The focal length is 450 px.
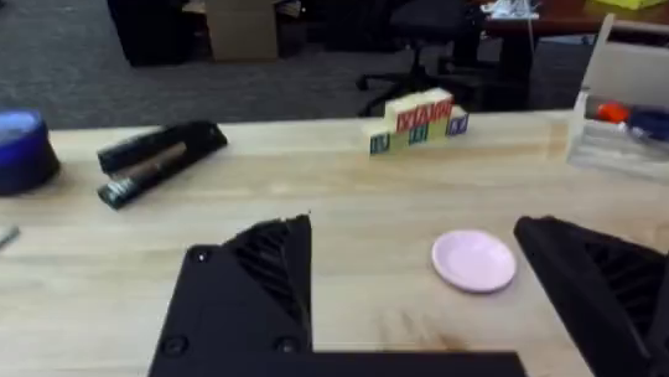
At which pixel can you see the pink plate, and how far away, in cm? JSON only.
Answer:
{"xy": [473, 263], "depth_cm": 45.4}

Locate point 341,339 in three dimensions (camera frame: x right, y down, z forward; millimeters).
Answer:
(6, 132, 394)

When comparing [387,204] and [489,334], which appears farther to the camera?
[387,204]

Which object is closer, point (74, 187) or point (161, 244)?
point (161, 244)

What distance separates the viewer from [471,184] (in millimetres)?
569

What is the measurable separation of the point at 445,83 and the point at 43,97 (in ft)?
7.534

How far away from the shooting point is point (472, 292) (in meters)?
0.435

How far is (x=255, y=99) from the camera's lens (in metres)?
2.556

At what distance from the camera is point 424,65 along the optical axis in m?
2.773

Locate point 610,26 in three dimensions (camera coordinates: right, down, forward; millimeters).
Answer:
(356, -209, 604)

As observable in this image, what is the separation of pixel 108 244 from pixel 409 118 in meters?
0.400

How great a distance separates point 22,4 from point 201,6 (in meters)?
2.361

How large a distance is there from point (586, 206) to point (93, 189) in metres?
0.599

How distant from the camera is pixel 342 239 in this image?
49.1cm

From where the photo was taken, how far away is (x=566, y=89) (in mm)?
2530

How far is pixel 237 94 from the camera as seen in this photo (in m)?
2.601

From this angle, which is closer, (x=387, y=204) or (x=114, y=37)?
(x=387, y=204)

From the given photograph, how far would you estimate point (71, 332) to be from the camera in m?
0.398
